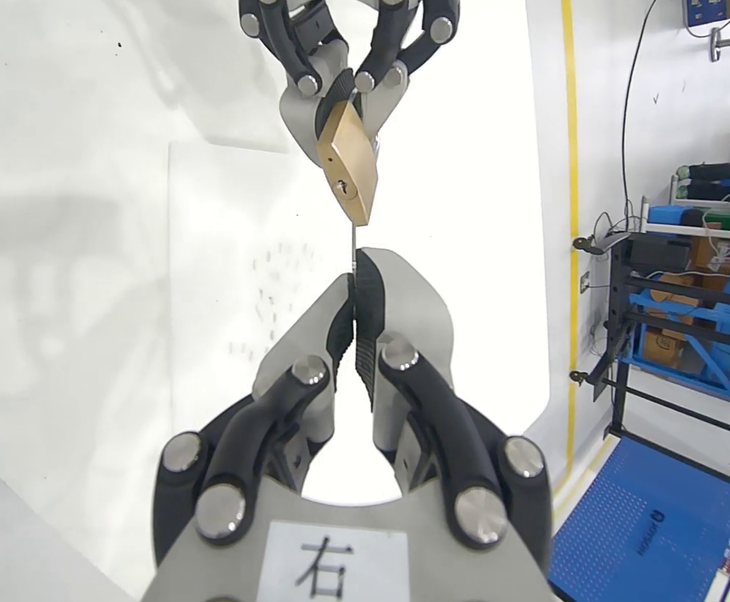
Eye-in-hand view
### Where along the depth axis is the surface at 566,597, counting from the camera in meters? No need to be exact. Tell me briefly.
2.3 m from the camera.

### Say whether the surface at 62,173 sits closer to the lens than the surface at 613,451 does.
Yes.

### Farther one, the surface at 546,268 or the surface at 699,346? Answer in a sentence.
The surface at 699,346 is more distant.

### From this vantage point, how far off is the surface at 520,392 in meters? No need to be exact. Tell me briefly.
0.6 m or so.

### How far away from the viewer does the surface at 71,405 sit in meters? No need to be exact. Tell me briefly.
0.2 m, roughly.

